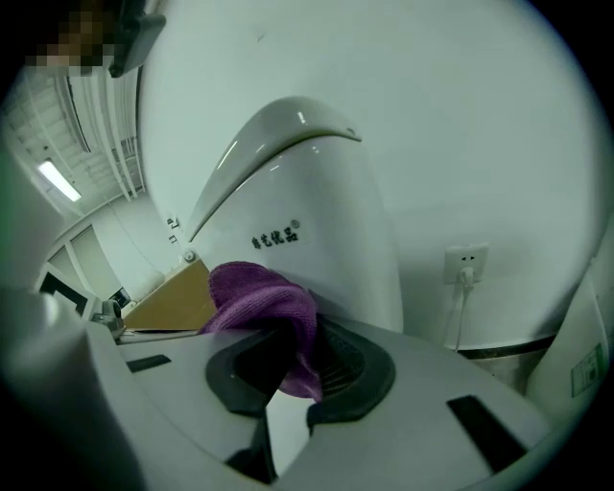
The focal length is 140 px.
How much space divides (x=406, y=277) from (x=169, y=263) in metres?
3.835

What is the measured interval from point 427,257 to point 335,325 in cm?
27.1

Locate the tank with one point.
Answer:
[318, 191]

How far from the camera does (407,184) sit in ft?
0.665

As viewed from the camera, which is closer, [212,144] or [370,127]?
[370,127]

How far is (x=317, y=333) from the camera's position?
8.9 cm

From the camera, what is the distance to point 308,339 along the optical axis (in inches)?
3.42

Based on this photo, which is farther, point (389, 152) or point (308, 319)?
point (389, 152)

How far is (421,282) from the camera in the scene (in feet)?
0.844

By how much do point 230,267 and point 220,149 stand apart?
482 mm

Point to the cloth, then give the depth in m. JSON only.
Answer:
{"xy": [264, 297], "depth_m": 0.088}

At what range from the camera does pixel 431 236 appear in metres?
0.216

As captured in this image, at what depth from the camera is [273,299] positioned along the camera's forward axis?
0.089 meters

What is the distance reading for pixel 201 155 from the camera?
46.5cm

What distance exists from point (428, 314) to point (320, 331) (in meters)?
0.310

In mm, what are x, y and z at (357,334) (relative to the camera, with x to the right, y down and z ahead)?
(29, 51, 69)

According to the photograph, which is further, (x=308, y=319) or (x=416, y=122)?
(x=416, y=122)

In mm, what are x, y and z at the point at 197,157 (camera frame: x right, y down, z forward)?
(-457, -352, 491)

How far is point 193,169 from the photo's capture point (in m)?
0.555
